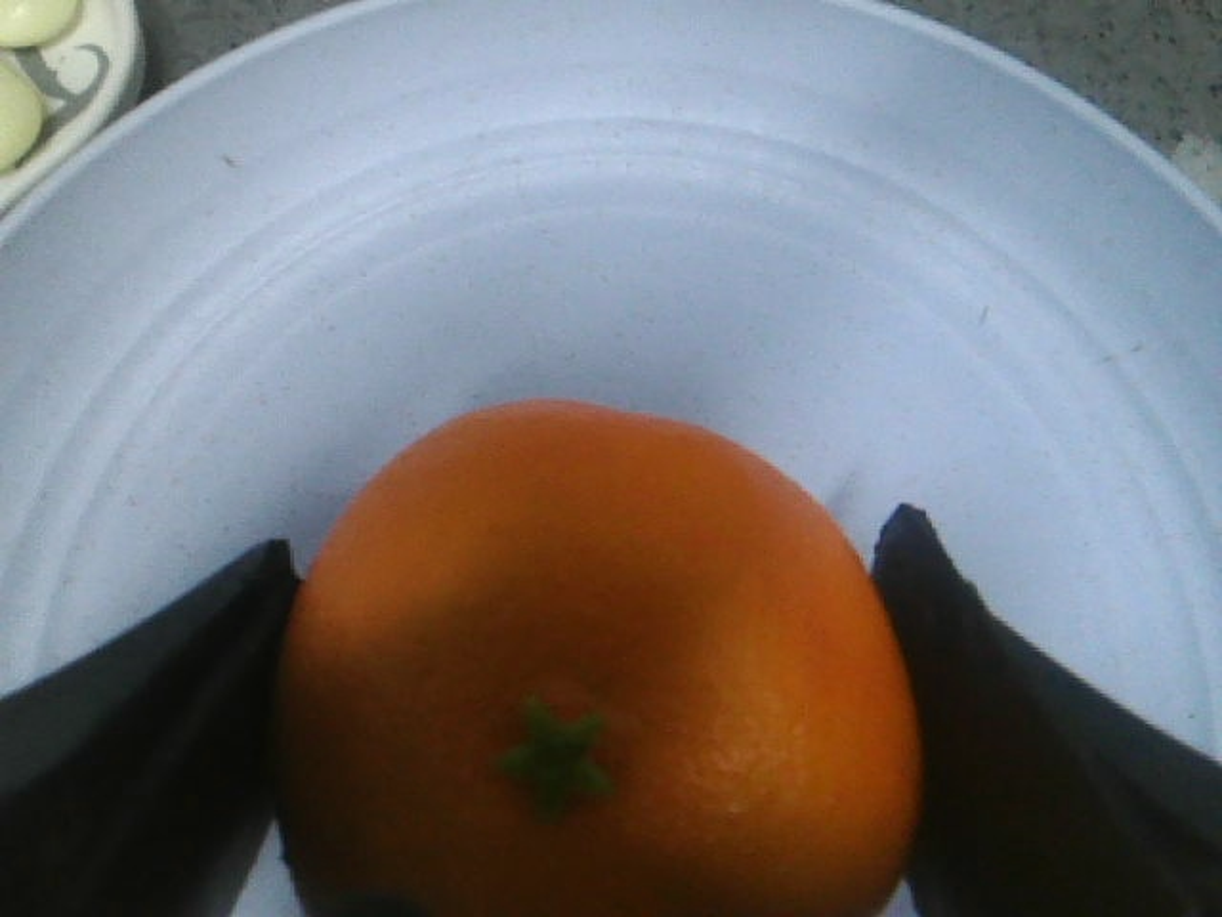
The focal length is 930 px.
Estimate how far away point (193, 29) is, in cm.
18.5
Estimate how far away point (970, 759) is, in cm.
8.9
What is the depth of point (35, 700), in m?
0.07
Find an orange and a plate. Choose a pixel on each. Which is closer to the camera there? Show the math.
Orange: pixel (596, 682), depth ≈ 8.4 cm
Plate: pixel (816, 230), depth ≈ 17.0 cm
Compare the depths: 8.4 < 17.0
Answer: orange
